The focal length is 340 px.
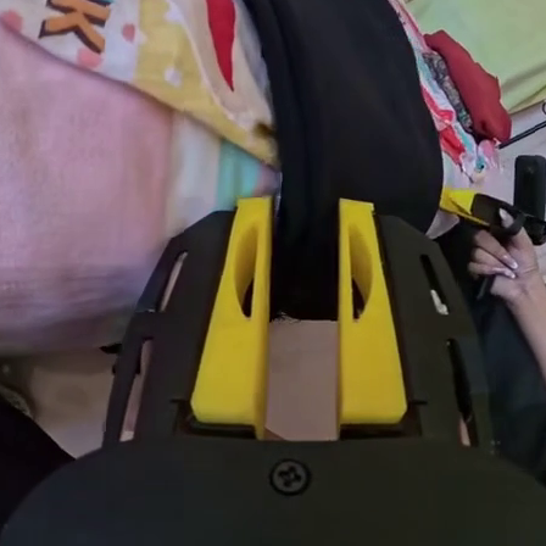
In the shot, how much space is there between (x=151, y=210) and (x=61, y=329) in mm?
77

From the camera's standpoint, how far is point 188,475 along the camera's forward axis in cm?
5.3

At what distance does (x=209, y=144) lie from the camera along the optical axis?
0.140 metres

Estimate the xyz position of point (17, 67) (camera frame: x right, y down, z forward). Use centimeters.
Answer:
(-8.2, -5.8, 7.7)

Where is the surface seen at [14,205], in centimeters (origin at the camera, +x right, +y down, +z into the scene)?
(-8.3, -1.7, 9.1)

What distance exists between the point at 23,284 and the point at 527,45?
263.5 cm

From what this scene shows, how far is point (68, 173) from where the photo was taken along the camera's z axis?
10.0cm

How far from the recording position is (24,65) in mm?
78

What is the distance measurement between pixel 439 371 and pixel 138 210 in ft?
0.375

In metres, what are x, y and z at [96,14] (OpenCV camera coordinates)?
(-0.068, -0.090, 0.093)

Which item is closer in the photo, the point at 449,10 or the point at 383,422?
the point at 383,422

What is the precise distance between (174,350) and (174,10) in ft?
0.446

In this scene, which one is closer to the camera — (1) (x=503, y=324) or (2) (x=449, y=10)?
(1) (x=503, y=324)

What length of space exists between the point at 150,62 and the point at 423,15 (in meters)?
2.625

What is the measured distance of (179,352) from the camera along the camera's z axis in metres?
0.078

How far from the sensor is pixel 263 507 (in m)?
0.049

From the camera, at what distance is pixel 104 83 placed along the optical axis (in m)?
0.099

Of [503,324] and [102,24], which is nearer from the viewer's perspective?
[102,24]

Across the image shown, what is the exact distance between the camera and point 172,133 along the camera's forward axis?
12.6cm

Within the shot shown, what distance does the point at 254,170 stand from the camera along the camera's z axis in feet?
0.536

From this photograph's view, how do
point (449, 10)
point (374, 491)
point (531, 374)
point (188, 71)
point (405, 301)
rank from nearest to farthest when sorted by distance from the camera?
point (374, 491)
point (405, 301)
point (188, 71)
point (531, 374)
point (449, 10)

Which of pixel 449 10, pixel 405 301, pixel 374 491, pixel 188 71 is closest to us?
pixel 374 491

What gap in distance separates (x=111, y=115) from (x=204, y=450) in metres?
0.107
